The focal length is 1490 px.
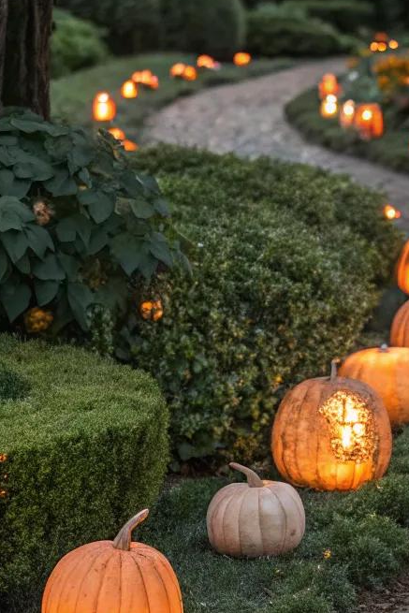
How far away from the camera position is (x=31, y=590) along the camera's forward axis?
16.7ft

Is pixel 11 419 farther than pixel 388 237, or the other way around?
pixel 388 237

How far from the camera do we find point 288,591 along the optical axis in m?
5.02

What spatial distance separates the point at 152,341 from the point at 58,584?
204 centimetres

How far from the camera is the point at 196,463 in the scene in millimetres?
6673

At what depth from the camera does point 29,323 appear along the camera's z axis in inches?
243

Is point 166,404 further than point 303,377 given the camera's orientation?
No

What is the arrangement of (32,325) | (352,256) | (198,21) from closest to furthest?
(32,325)
(352,256)
(198,21)

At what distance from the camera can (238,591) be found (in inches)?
199

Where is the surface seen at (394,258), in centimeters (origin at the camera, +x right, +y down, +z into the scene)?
(119, -30, 933)

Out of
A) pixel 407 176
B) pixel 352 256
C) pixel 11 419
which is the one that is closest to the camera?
pixel 11 419

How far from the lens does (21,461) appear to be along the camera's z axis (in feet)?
15.3

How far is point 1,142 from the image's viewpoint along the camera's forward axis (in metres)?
6.38

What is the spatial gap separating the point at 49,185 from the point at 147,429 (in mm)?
1416

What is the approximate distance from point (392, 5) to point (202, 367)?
29.5 metres

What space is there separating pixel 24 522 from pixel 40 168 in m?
1.85

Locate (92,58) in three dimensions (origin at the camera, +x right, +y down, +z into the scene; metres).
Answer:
(-1.62, -3.57, 21.37)

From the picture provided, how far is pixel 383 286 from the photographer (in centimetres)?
925

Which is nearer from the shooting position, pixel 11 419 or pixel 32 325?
pixel 11 419

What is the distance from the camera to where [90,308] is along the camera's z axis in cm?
613

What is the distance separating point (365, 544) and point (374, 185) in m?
8.29

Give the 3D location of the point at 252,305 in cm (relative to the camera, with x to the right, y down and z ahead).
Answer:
(22, -1, 690)

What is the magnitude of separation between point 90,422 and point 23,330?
134 cm
